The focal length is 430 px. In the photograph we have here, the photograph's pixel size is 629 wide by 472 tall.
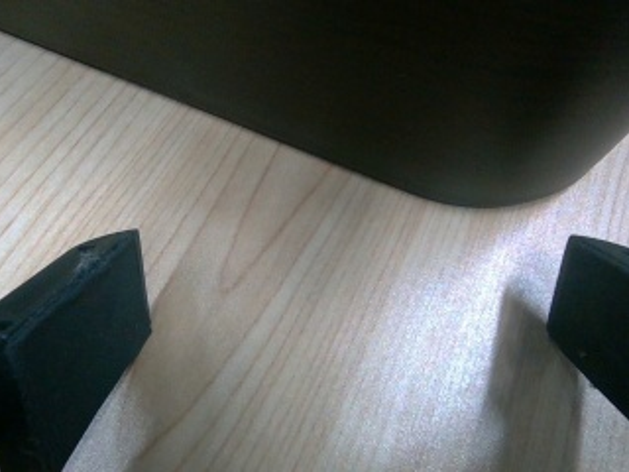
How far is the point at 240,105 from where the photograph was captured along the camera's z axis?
0.108m

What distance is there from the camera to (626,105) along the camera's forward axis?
0.077 metres

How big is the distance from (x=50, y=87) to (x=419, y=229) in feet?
0.373

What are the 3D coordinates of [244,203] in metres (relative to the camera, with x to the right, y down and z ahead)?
(-0.018, -0.008, 0.108)

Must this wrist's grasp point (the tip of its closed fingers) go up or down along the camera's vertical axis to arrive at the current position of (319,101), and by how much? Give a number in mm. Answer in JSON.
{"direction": "up", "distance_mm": 37}

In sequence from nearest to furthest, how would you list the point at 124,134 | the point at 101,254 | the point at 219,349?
the point at 101,254 → the point at 219,349 → the point at 124,134

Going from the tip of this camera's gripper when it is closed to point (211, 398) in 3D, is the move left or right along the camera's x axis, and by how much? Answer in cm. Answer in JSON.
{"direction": "left", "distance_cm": 3.0}

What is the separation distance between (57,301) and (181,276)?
4.0 cm

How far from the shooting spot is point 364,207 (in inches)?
4.26

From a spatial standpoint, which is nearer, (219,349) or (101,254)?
(101,254)

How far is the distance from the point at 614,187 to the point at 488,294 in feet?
0.156

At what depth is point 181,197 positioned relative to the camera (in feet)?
0.357

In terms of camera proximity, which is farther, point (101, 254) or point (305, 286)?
point (305, 286)

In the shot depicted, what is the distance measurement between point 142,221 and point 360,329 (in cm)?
6.0

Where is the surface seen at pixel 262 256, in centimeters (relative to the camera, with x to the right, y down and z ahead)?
(-1.2, 0.5, 10.2)

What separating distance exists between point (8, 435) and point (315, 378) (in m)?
0.054

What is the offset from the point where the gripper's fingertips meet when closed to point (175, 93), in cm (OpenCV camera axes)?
(-4.7, -4.7, 0.4)

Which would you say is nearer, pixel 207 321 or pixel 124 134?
pixel 207 321

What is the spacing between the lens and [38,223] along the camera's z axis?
0.105 meters

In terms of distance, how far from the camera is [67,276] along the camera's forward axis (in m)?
0.066

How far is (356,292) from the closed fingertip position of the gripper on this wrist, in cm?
1.6

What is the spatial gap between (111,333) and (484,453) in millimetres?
75

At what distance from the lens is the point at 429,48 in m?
0.071

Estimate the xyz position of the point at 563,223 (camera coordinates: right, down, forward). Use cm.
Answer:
(6.2, -0.3, 10.7)

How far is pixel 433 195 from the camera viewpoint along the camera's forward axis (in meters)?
0.106

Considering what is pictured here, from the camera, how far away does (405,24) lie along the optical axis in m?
0.069

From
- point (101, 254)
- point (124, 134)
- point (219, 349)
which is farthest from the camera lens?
point (124, 134)
